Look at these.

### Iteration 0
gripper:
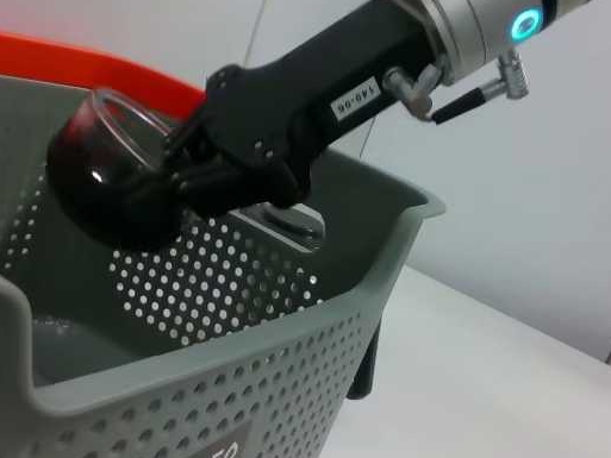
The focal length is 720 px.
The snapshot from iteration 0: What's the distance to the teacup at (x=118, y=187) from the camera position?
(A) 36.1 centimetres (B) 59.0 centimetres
(A)
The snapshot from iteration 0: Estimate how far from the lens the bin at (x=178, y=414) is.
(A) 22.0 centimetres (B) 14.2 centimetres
(A)

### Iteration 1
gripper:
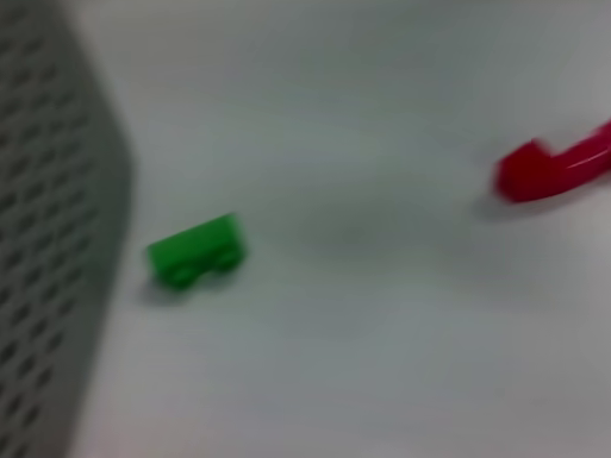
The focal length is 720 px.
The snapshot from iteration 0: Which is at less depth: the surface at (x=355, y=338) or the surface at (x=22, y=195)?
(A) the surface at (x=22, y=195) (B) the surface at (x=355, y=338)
(B)
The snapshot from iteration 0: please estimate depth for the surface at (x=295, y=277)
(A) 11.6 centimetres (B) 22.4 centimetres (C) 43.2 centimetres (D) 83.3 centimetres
(C)
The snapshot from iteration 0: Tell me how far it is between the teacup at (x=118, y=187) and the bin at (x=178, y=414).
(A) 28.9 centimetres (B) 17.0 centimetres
(B)
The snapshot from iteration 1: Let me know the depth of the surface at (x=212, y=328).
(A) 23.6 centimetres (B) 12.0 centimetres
(A)
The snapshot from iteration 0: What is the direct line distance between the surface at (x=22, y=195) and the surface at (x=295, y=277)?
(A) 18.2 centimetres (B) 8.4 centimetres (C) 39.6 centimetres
(A)
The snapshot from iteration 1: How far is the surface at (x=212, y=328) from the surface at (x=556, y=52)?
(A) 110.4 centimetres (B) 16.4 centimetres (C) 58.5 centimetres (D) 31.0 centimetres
(B)
